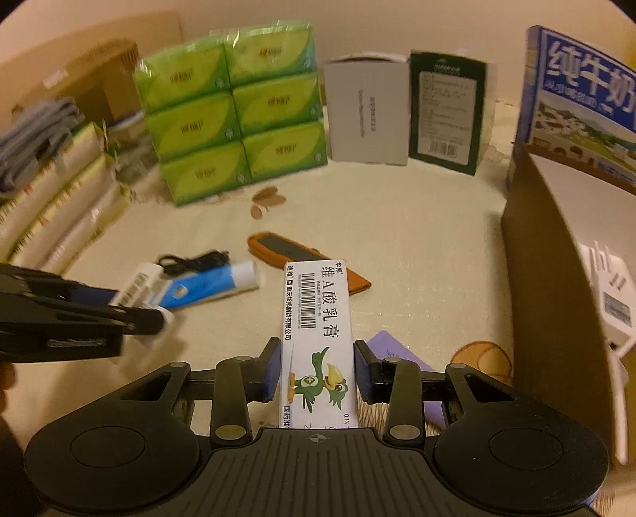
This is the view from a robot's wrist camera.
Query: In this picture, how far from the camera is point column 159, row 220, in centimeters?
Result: Approx. 42.1cm.
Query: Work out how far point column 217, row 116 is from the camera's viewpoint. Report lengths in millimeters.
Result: Approx. 369mm.
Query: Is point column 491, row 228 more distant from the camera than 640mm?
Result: No.
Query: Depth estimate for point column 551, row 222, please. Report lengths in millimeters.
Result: Approx. 175mm.
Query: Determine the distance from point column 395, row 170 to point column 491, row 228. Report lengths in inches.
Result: Approx. 7.5in.
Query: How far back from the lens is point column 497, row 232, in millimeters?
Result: Approx. 329mm.
